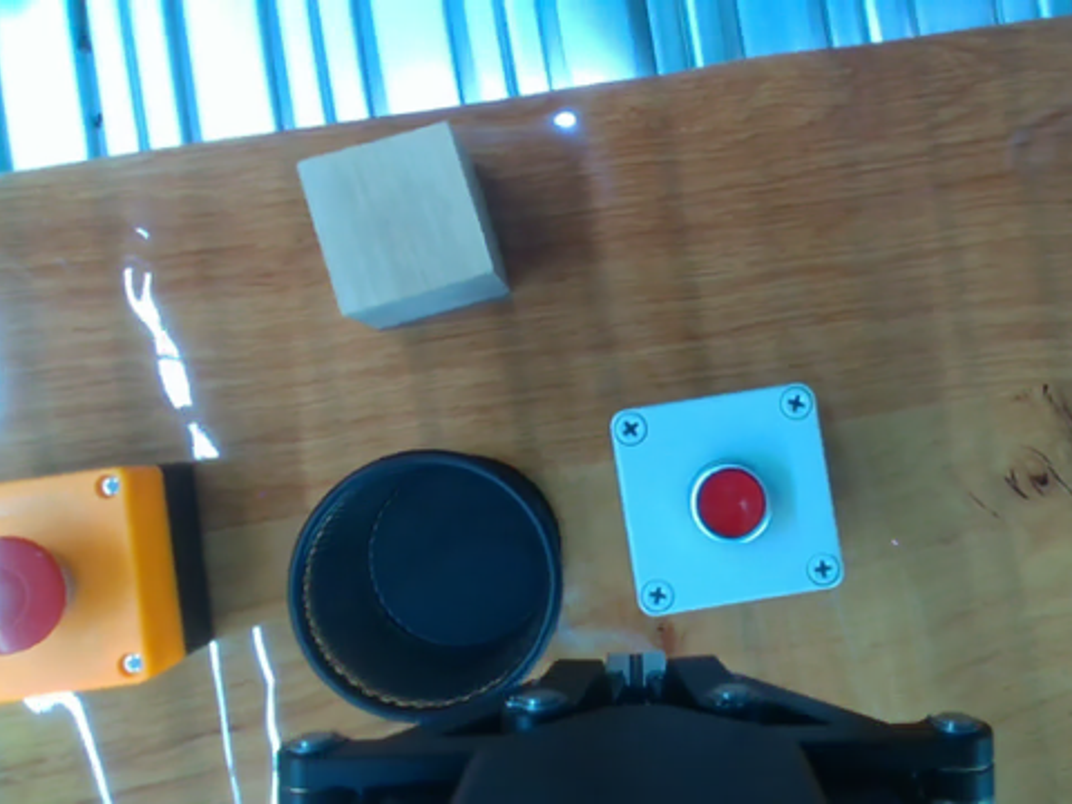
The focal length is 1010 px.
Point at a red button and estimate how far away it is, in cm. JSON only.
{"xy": [5, 584], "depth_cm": 33.5}
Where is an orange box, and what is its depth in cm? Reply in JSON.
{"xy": [108, 517], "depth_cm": 36.1}
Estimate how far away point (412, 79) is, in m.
0.440
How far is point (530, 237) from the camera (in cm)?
43.7
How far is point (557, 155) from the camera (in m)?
0.439
